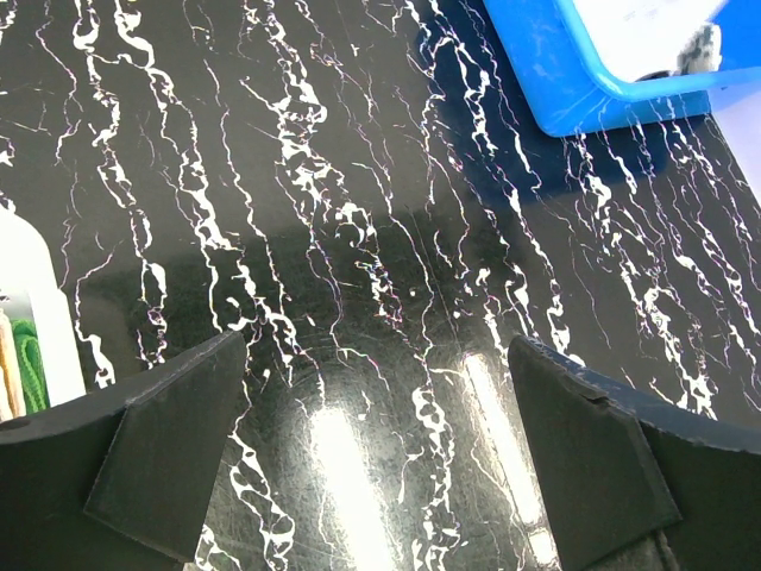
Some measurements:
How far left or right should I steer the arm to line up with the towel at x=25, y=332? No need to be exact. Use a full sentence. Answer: Centering the tool tip on the towel at x=25, y=332 calls for a sideways translation of 25 cm to the left.
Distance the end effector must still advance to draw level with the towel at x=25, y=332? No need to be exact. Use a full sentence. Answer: The approach depth from the fingertips to the towel at x=25, y=332 is about 10 cm.
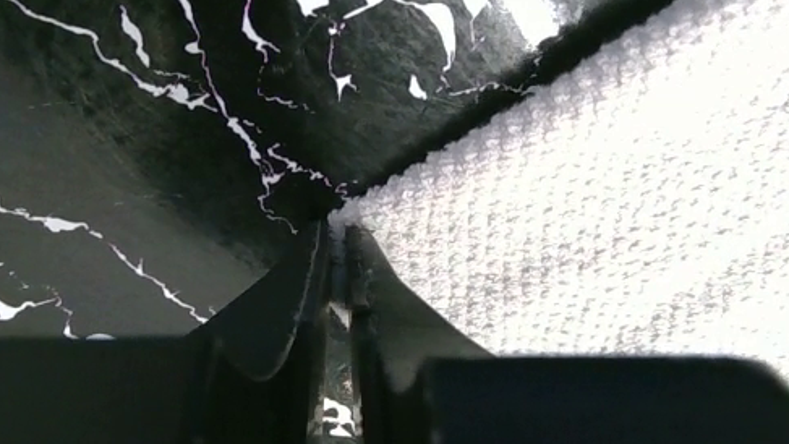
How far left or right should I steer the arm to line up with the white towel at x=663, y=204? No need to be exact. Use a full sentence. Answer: Centering the tool tip on the white towel calls for a sideways translation of 8 cm to the right.
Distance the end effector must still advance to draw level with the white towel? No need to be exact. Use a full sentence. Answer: The approach depth from the fingertips to the white towel is about 1 cm.
